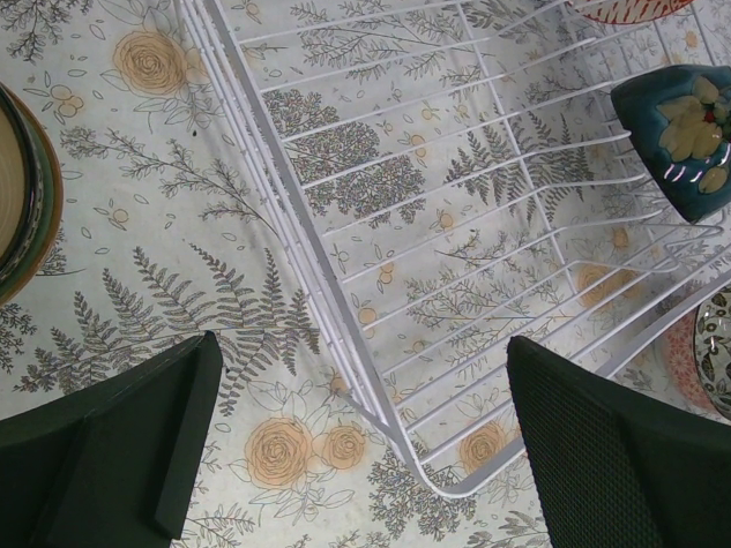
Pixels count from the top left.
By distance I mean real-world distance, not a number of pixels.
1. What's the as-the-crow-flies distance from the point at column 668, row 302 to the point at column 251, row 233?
382 mm.
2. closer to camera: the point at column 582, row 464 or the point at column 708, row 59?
The point at column 582, row 464.
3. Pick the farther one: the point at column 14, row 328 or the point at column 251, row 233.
The point at column 251, row 233.
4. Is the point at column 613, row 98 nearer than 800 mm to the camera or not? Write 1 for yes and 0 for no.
1
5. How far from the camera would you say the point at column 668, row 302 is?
451 mm.
